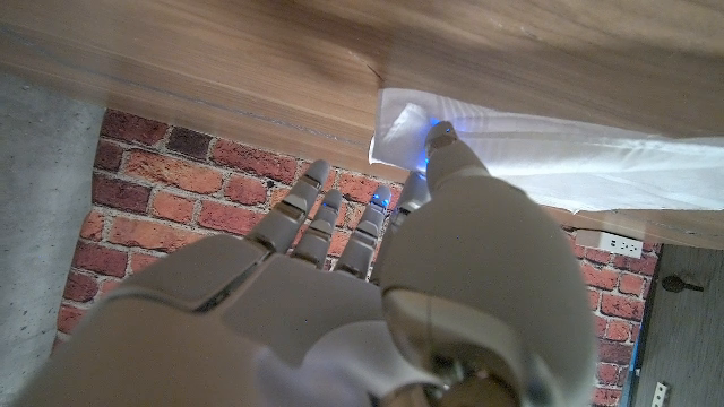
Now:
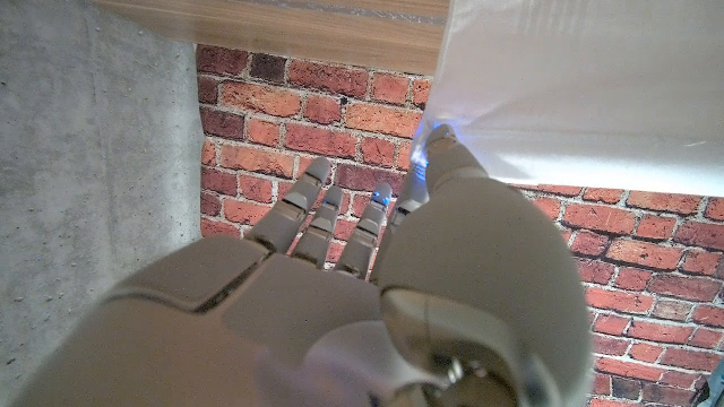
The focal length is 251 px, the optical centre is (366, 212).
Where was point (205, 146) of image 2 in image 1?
[90, 217]
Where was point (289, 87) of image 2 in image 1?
[211, 165]
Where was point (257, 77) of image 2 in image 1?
[175, 150]
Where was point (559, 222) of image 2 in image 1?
hidden
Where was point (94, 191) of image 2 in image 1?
out of view
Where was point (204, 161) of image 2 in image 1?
[84, 233]
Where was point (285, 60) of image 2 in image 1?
[211, 138]
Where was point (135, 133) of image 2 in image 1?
out of view
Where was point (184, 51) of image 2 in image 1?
[89, 110]
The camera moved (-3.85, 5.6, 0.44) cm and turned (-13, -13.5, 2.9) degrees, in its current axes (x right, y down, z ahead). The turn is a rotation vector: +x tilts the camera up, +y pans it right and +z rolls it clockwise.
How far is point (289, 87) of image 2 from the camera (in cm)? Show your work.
Match in image 1: (211, 165)
Lens distortion: small, but non-square pixels can throw off triangulation
Estimated depth ≈ 61.4 cm
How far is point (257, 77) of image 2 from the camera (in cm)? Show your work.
Match in image 1: (175, 150)
Lens distortion: small, but non-square pixels can throw off triangulation
Estimated depth ≈ 61.1 cm
